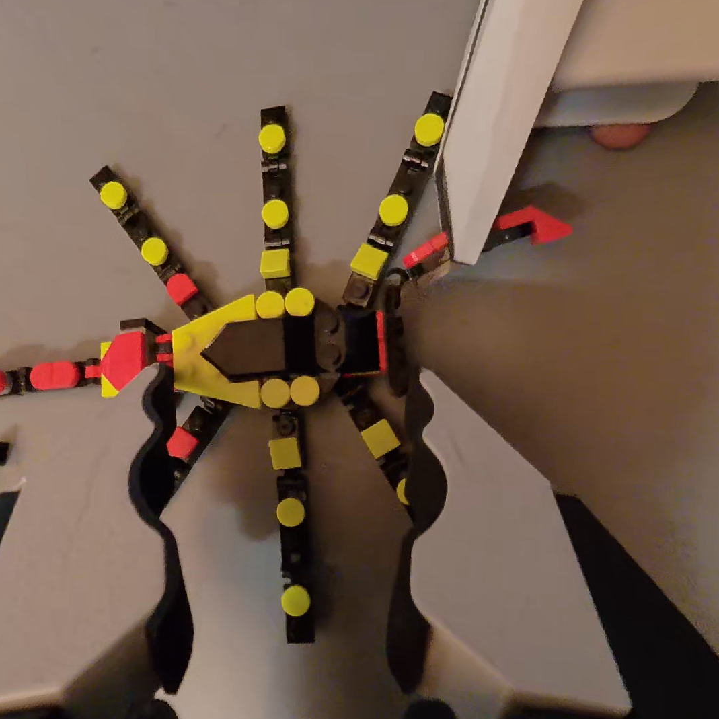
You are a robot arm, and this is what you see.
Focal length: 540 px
Relative to the camera, pixel (717, 543) sits at a depth of 14.9 cm.
Depth comparison of pixel (401, 475) and pixel (251, 124): the farther is pixel (251, 124).
Pixel (372, 394) has a depth from the camera of 16.1 cm.
